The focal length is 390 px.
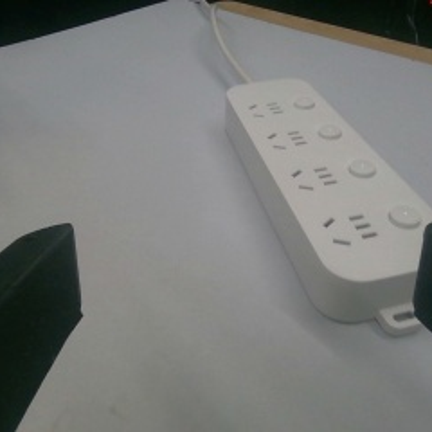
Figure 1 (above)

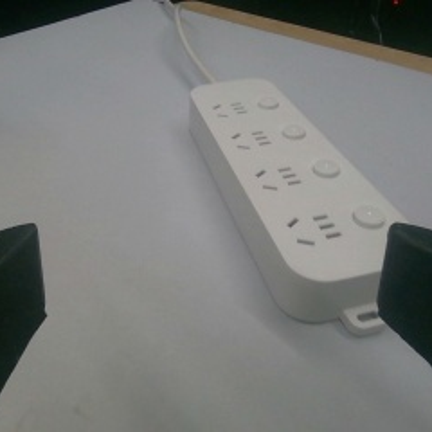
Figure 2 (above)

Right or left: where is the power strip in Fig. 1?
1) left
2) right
2
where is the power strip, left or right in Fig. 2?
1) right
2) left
1
